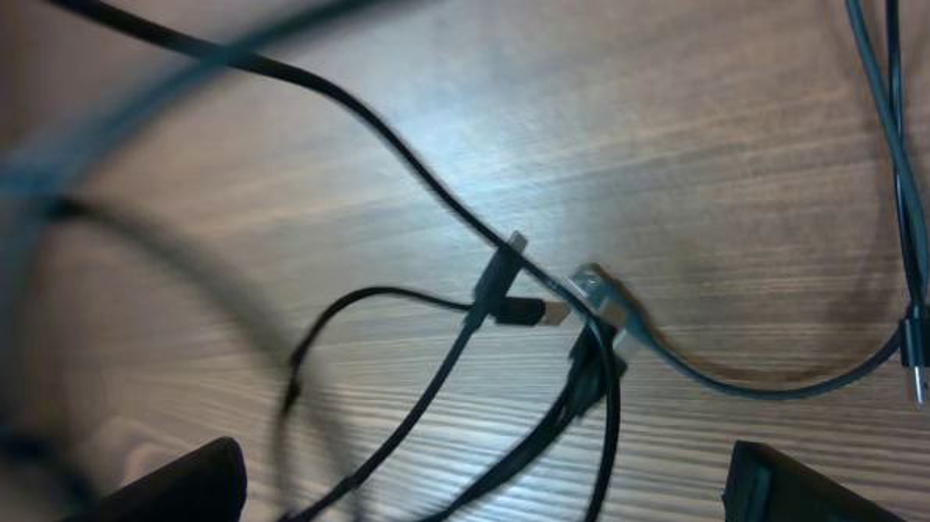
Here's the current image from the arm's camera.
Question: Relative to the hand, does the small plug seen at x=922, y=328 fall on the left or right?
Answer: right

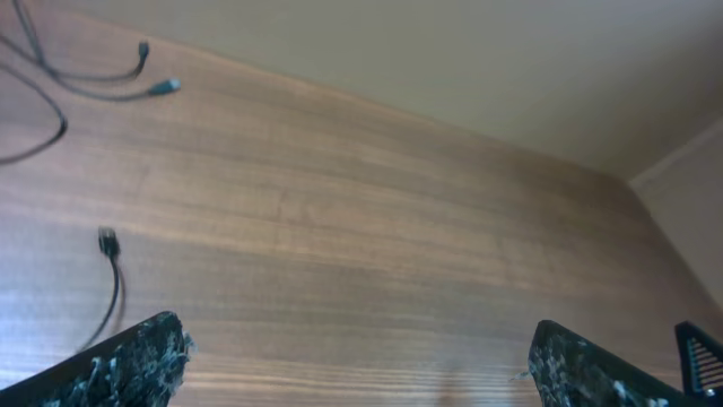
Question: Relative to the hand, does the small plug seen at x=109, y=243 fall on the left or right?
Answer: left

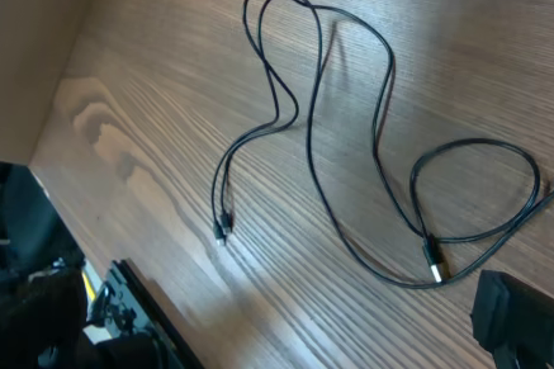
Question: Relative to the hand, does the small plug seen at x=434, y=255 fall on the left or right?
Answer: right

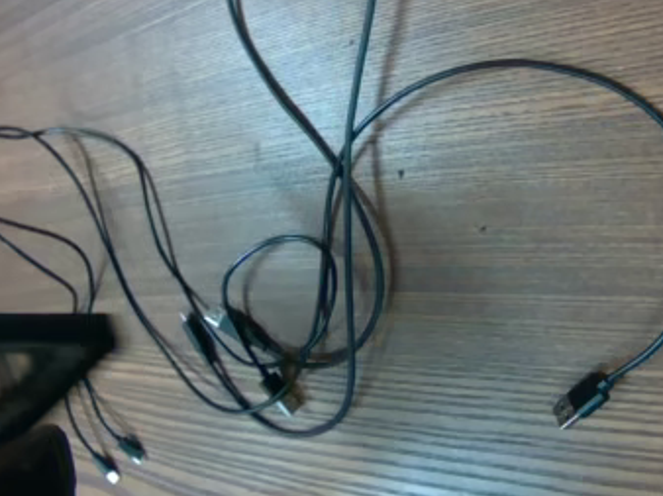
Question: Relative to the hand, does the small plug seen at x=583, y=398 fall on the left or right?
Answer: right

